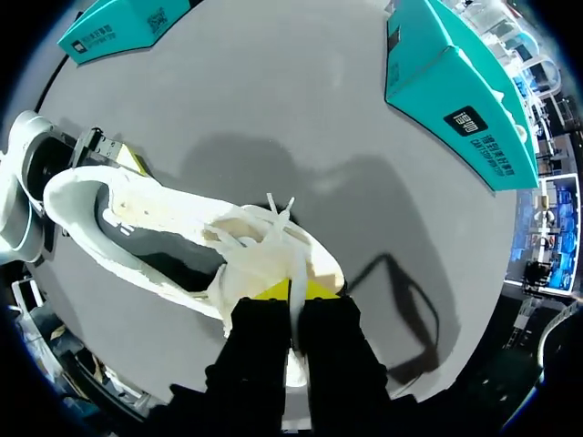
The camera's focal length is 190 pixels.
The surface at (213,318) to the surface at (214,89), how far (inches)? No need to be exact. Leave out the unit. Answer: 11
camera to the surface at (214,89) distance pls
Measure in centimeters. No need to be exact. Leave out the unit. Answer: 19
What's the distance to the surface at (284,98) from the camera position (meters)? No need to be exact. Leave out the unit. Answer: 0.20
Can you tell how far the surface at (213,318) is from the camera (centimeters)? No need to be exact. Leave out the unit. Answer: 18
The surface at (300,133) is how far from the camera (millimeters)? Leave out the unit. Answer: 202
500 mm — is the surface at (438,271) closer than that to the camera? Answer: yes
